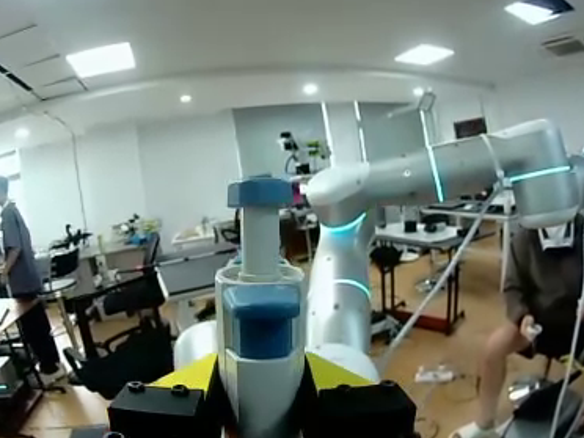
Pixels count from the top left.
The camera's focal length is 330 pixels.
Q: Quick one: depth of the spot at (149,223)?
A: It's 378.3 cm away.
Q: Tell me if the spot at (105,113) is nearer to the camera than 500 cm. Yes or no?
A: yes
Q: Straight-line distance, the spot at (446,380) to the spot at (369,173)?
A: About 170.5 cm, straight-line.
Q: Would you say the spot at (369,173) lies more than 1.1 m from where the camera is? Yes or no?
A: no
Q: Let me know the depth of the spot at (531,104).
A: The depth is 445.0 cm.
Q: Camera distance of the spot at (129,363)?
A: The depth is 132.2 cm.
